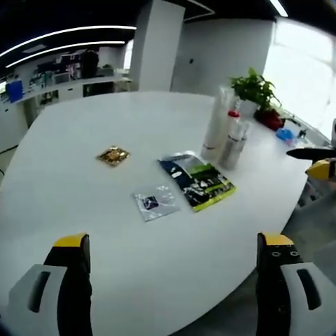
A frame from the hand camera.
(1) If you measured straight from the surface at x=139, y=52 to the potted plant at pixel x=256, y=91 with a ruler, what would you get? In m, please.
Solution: Approximately 2.336 meters.
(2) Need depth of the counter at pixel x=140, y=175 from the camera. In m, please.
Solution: It's roughly 0.291 meters from the lens.
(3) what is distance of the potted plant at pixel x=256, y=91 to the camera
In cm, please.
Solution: Maybe 76.0 centimeters.
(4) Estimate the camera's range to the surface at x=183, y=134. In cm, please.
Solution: It's roughly 47.2 centimeters from the lens.
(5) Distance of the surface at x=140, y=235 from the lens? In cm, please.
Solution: Close to 19.3 centimeters.
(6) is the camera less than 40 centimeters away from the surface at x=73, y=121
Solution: no
